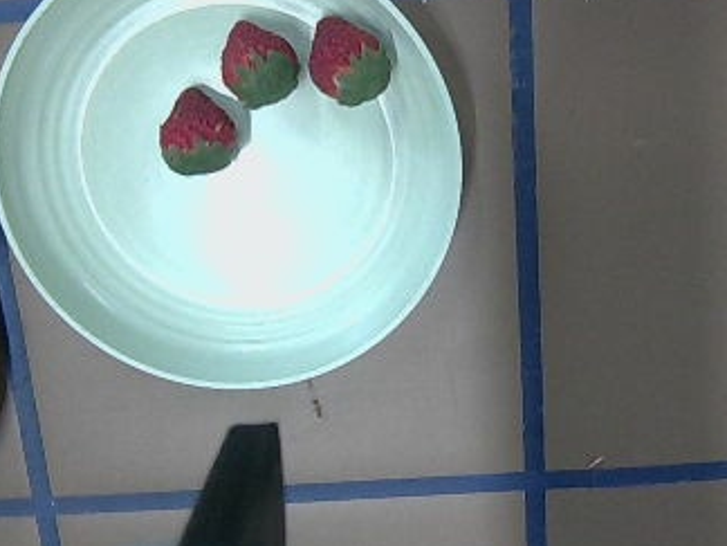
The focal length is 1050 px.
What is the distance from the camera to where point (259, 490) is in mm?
135

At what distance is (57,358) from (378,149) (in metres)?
0.182

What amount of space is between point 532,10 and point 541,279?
0.121 metres

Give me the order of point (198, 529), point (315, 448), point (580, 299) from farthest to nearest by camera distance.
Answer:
point (315, 448), point (580, 299), point (198, 529)

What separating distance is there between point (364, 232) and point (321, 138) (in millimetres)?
46

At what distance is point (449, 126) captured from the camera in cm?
43.4

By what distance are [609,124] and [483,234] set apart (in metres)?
0.074

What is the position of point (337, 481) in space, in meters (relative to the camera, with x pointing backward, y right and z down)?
(-0.514, -0.012, 0.100)

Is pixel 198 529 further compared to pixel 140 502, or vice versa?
pixel 140 502

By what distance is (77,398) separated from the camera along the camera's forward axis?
50.8 cm

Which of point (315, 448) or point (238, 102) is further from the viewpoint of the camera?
point (315, 448)

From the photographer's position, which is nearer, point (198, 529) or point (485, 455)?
point (198, 529)

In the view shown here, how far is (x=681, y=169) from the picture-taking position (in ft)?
1.486

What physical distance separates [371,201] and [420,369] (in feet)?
0.283

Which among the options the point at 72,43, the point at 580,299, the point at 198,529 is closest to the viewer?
the point at 198,529

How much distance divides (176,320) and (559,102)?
0.643ft

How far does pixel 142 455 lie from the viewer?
20.31 inches

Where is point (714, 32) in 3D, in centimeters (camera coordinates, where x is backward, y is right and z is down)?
(-43.2, 14.9, -10.2)

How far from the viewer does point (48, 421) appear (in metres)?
0.513

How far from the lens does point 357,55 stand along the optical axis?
416 mm

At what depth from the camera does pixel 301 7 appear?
1.423 feet

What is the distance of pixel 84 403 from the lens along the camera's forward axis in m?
0.509

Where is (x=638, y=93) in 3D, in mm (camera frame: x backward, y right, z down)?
(-443, 119, -78)
